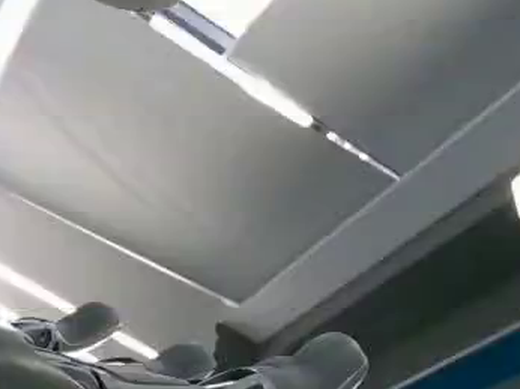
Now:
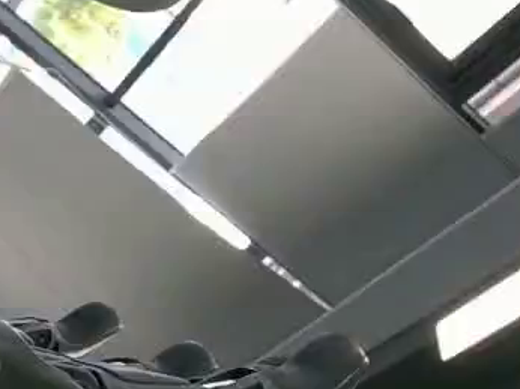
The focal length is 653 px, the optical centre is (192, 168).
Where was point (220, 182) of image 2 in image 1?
[276, 61]
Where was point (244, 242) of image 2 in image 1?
[306, 119]
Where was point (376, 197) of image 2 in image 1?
[441, 59]
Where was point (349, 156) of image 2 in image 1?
[410, 19]
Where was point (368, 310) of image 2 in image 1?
[439, 176]
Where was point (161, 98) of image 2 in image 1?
out of view
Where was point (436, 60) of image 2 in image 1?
out of view
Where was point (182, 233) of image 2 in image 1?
[242, 117]
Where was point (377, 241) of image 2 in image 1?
[445, 105]
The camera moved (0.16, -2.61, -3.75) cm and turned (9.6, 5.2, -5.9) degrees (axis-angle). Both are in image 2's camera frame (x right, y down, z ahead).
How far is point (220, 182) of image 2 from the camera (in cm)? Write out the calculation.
In image 1: (276, 61)
Lens distortion: small
With the camera's turn undone = (276, 61) rotated by (-9.6, -5.2, 5.9) degrees = (220, 178)
Parallax in y = 178 - 182 = -4 px, too small to triangulate
Depth by eye ≈ 377.9 cm
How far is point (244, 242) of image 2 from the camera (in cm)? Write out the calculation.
In image 1: (306, 119)
Lens distortion: small
With the camera's turn undone = (306, 119) rotated by (-9.6, -5.2, 5.9) degrees = (245, 237)
Parallax in y = 237 - 242 = -5 px, too small to triangulate
Depth by eye ≈ 389.5 cm
